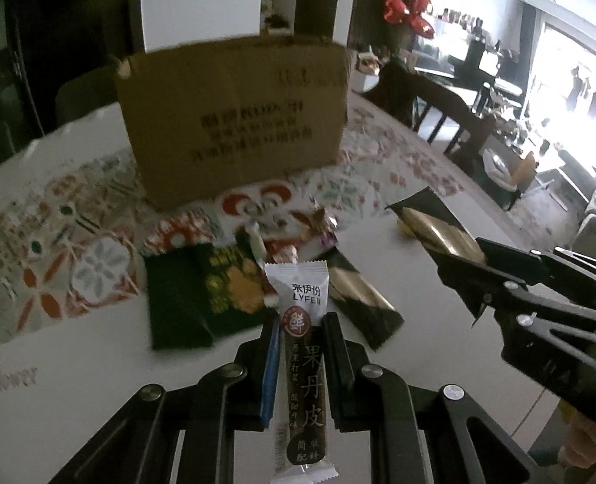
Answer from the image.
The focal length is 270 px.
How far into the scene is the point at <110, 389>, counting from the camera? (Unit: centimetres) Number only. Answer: 14.7
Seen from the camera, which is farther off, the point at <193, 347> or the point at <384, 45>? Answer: point at <384, 45>
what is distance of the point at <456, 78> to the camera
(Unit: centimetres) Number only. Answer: 267.7
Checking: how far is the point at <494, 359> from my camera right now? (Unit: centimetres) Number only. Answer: 18.1
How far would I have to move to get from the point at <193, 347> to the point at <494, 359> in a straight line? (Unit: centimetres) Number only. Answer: 26.0
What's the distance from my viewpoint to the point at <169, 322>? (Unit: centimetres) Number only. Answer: 18.3
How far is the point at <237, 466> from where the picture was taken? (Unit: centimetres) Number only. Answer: 12.7
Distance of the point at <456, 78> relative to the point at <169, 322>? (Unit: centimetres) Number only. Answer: 404.9
